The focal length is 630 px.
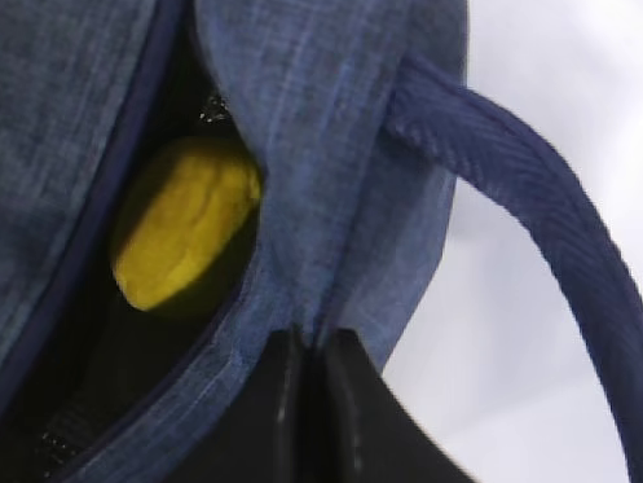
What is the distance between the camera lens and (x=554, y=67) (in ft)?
1.100

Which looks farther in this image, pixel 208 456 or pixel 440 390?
pixel 440 390

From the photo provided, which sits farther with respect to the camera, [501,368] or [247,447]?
[501,368]

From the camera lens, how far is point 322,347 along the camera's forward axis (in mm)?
108

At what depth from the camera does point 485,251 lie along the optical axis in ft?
1.044

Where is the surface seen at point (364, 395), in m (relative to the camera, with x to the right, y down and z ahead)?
(0.006, 0.022, 0.091)

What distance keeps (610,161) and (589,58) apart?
0.056m

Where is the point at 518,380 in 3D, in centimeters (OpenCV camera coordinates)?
(9.4, 6.6, 30.7)

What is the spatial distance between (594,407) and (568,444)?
2.2 cm

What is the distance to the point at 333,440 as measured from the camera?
91 millimetres

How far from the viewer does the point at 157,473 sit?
131 mm

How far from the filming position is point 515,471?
0.298 metres

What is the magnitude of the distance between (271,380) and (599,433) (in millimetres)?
258

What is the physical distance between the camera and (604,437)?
30.2cm

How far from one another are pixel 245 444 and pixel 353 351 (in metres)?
0.031

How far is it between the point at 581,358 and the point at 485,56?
0.528 feet

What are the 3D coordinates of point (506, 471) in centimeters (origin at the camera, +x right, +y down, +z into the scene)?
(8.6, 10.7, 29.8)

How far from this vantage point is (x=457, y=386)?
306mm

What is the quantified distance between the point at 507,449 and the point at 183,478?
26.0 cm

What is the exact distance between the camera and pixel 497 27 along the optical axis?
1.114 feet
